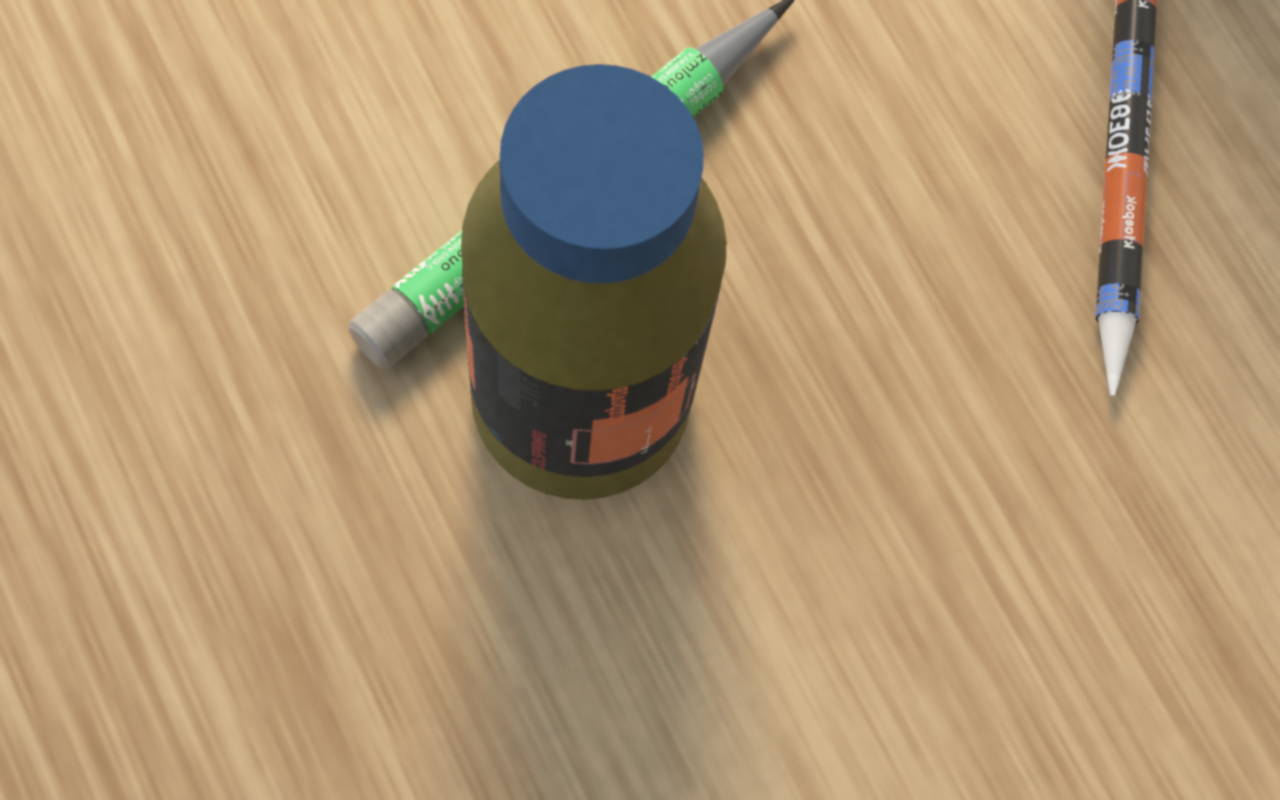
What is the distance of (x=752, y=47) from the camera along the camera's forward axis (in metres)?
0.413

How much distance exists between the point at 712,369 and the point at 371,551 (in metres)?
0.076

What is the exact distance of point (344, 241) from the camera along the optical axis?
40.1cm

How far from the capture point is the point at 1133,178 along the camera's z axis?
1.333ft

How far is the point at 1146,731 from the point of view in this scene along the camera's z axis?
0.377 meters

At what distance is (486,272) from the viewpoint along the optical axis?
0.315m

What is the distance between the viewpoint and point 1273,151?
16.53 inches

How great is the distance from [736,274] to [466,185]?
0.058 meters

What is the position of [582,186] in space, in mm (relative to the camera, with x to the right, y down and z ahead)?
(-8, -31, 293)

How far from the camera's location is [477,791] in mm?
366

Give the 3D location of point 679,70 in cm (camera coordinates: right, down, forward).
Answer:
(0.8, -6.6, 40.5)

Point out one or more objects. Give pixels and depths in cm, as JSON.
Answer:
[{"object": "bottle", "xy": [590, 282], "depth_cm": 30.2}]

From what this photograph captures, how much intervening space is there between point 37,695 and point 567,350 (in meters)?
0.128

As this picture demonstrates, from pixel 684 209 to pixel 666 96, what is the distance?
1.9cm

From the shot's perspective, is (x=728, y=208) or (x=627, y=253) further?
(x=728, y=208)

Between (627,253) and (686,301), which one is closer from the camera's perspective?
(627,253)

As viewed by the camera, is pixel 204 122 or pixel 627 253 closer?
pixel 627 253

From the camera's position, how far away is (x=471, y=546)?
1.252 ft
